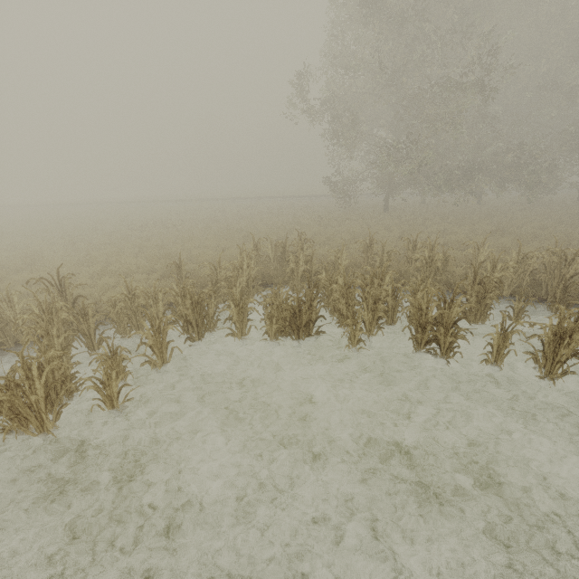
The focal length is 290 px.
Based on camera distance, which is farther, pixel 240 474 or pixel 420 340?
pixel 420 340

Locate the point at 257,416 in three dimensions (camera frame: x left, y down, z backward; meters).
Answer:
(0.64, 2.55, -5.80)

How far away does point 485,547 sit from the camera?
370cm

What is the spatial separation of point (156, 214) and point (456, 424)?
96.7 ft

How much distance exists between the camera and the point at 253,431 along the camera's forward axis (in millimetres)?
5473

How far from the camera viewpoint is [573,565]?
11.5 ft

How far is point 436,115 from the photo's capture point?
16.7 m

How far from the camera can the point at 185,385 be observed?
651 cm

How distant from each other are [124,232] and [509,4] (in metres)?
28.0

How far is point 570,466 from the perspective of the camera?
15.1 ft

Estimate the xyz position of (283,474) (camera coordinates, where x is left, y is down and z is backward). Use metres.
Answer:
(0.10, 2.99, -4.68)

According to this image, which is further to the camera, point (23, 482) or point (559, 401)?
point (559, 401)

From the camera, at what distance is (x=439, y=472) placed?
4.63 m

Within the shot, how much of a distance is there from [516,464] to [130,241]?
18.5 m

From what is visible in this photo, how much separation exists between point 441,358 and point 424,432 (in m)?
1.91

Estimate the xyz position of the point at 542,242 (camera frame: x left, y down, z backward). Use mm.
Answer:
(-12201, -2292, -13969)

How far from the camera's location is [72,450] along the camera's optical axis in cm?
507

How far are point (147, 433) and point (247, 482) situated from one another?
218 cm

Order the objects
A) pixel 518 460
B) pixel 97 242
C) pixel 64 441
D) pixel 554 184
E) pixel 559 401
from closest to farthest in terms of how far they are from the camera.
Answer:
pixel 518 460, pixel 64 441, pixel 559 401, pixel 97 242, pixel 554 184

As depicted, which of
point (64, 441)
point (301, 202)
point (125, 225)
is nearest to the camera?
point (64, 441)

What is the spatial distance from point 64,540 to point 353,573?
383 cm

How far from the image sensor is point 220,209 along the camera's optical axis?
28.3 m

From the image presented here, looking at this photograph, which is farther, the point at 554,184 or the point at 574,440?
the point at 554,184
